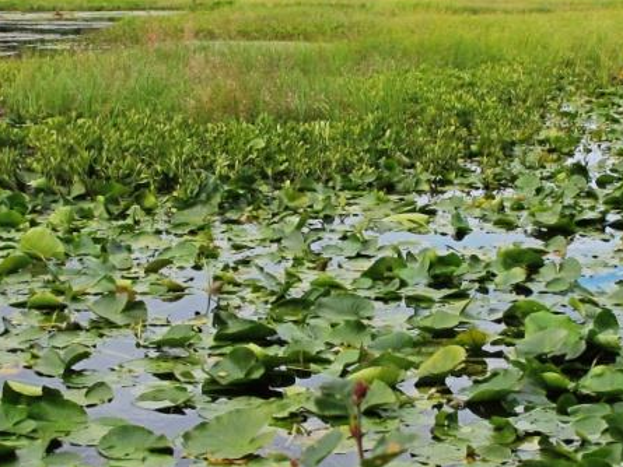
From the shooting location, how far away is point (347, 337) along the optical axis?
16.6 feet

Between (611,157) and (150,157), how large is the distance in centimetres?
385

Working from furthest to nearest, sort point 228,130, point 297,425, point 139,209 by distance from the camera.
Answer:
point 228,130 → point 139,209 → point 297,425

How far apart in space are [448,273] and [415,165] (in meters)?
3.44

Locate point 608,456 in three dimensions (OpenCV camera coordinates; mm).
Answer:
(942, 705, 3844)

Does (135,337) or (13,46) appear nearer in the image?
(135,337)

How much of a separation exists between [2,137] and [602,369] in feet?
20.5

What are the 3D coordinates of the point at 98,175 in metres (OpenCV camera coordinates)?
(-1.51, -0.42, 8.58)

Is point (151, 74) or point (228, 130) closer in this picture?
point (228, 130)

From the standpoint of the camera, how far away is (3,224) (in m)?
7.24

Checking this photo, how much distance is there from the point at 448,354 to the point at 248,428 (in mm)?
1312

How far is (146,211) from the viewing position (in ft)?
25.6

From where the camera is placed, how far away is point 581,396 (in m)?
4.51

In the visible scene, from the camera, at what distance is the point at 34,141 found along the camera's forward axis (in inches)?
359

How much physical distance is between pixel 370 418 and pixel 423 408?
29cm

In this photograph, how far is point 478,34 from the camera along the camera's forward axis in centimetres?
1964

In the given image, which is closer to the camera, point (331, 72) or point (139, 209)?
point (139, 209)

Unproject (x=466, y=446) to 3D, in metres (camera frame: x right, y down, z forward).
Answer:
(0.52, 0.71, 4.06)

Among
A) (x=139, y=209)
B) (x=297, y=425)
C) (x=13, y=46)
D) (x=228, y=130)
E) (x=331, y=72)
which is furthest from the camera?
(x=13, y=46)

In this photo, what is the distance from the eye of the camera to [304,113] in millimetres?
11010

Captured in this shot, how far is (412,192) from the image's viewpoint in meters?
8.58

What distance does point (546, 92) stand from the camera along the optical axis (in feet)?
45.8

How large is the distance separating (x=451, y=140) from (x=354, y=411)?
28.5 ft
